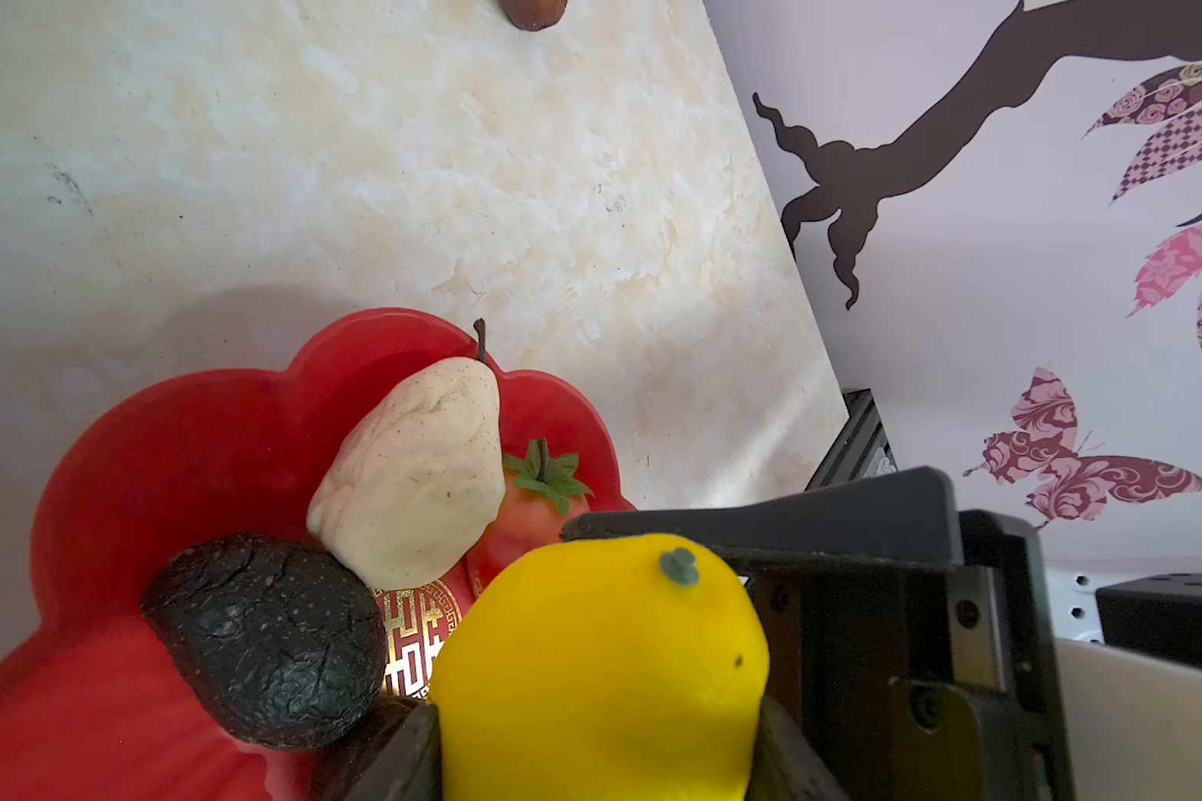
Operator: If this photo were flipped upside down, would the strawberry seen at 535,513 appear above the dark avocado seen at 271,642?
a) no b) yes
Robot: a) no
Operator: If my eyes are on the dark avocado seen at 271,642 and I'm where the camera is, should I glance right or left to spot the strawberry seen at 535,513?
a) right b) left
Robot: a) right
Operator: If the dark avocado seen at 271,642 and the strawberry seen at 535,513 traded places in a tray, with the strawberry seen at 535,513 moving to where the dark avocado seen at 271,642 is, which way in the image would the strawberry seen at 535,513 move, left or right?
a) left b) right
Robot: a) left
